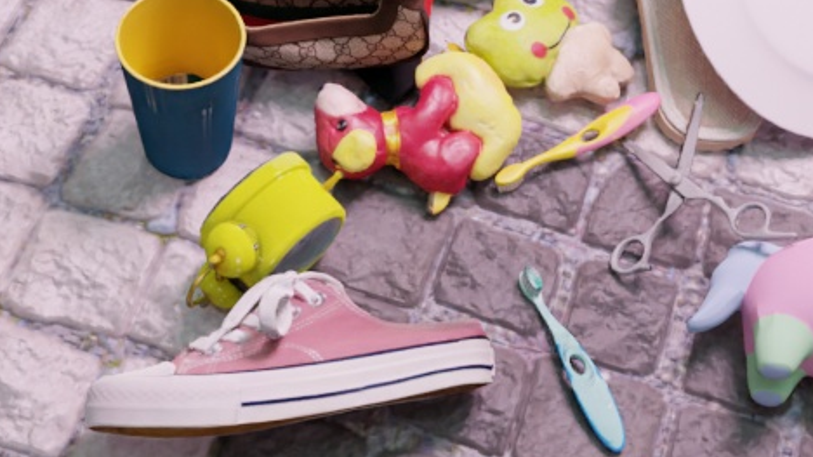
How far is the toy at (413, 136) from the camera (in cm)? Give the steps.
Opposite edges: (315, 130), (522, 130)
True size parallel to the image plane ≈ 13.8 cm
Apparent size = 522 - 315 = 207 px
Focal length ≈ 1590 px
Distance from the camera = focal length * true size / apparent size = 1590 * 13.8 / 207 = 106.0 cm
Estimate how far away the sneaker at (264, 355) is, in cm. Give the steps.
Opposite edges: (82, 417), (491, 341)
True size parallel to the image plane ≈ 24.5 cm
Apparent size = sqrt((491 - 82)^2 + (417 - 341)^2) = 416 px
Distance from the camera = focal length * true size / apparent size = 1590 * 24.5 / 416 = 93.6 cm
